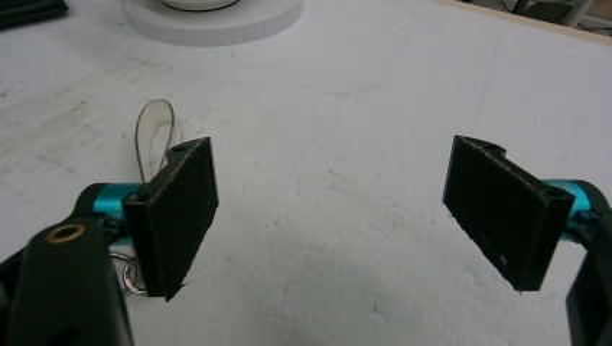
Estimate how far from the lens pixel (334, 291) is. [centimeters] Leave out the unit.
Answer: 13.3
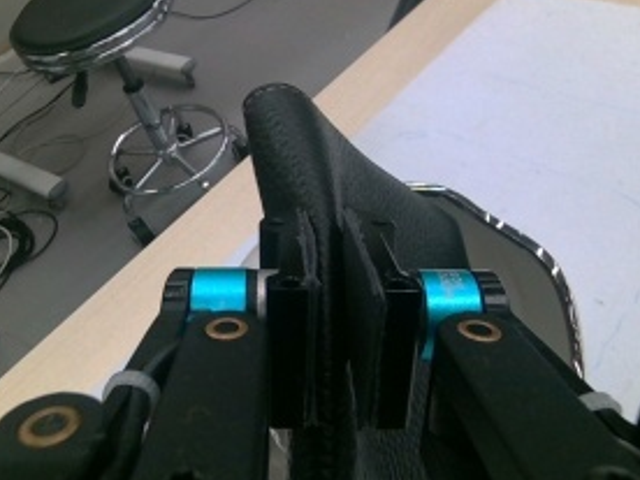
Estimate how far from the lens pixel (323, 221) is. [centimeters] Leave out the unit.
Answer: 11.1
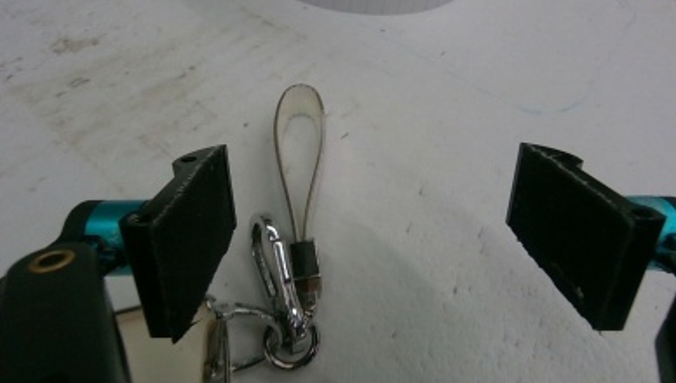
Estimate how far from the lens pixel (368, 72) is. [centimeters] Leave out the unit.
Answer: 19.6
